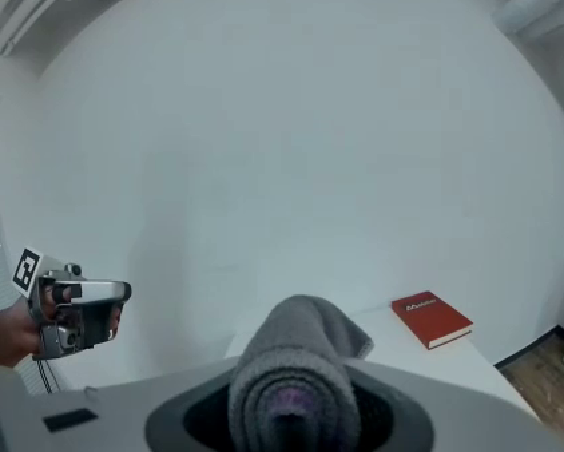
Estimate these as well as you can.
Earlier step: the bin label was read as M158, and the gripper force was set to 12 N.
Distance to the spot at <134, 210> exceeds distance to the rolled grey cloth @ <294, 389> by how much?
27.7 inches
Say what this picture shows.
A rolled grey cloth is held at the gripper in front of a white table with a red book on it, while a hand at the left holds a handheld device with a black-and-white marker.
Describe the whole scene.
A grey cloth, rolled up, is at the bottom centre by the gripper, and a red hardcover book lies on a white surface to its right. At the left, a person's hand holds a grey and black device with a square black-and-white marker attached. Behind everything is a plain pale wall, with a bit of wooden floor visible at the lower right.
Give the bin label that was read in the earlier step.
M158
